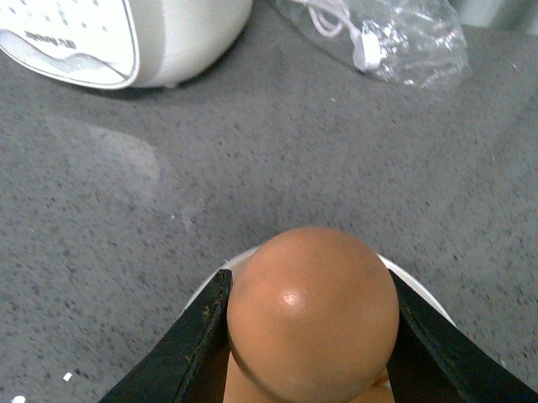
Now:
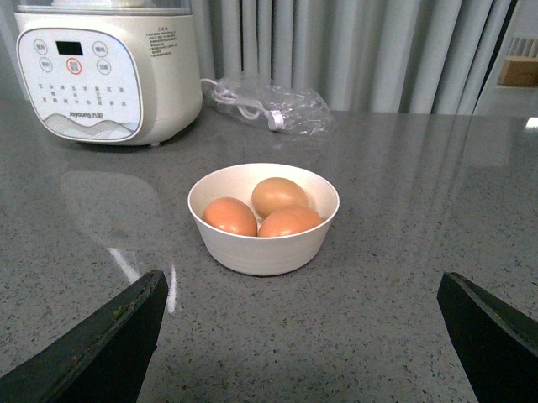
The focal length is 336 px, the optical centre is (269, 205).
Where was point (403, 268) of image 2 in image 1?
out of view
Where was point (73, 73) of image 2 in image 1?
out of view
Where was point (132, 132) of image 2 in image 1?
[125, 77]
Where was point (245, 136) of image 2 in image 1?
[313, 77]
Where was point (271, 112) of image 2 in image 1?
[363, 38]
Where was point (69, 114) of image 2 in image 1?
[24, 34]
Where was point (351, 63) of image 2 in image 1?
out of view
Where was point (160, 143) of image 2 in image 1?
[178, 85]
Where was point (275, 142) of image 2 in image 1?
[358, 96]
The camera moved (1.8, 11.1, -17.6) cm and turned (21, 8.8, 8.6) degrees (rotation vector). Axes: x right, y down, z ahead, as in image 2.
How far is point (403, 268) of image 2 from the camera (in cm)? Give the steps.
Same point in image 1: out of view, so can't triangulate
Estimated depth ≈ 26.8 cm
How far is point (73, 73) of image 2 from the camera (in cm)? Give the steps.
Same point in image 1: out of view, so can't triangulate
Estimated depth ≈ 39.5 cm
